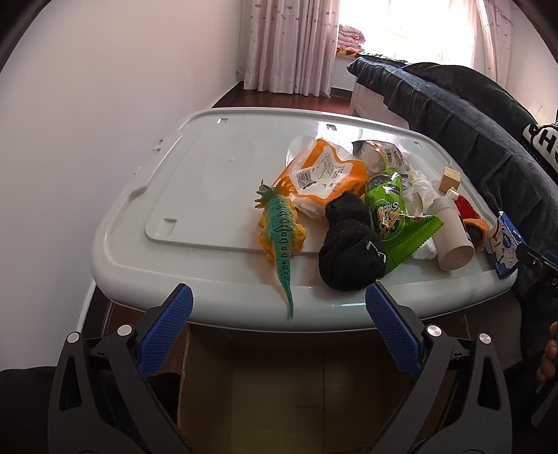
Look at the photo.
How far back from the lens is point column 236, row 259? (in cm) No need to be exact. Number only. 19
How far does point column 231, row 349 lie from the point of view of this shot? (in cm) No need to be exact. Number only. 40
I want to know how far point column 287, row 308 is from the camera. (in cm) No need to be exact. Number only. 16
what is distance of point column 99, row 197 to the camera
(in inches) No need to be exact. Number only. 17
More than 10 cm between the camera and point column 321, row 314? yes
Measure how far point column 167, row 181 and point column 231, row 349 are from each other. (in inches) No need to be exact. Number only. 14
